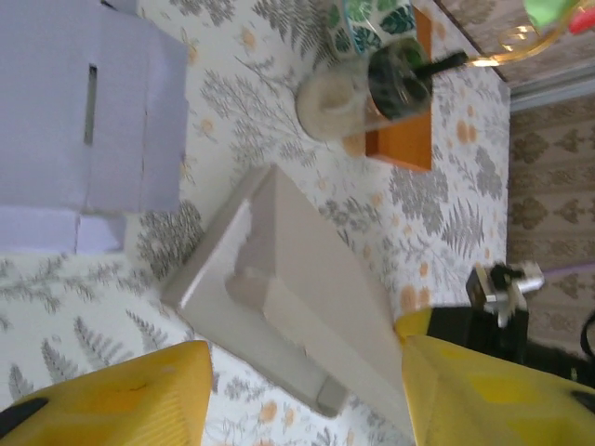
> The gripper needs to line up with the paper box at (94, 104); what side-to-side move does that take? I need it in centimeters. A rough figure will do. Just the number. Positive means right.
-13
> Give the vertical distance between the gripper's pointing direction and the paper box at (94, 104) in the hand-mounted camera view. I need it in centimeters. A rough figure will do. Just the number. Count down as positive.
-4
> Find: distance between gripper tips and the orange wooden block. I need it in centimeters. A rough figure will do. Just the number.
39
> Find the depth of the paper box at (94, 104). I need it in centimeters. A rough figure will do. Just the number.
22
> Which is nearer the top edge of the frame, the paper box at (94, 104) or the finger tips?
the paper box at (94, 104)
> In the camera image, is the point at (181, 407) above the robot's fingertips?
no
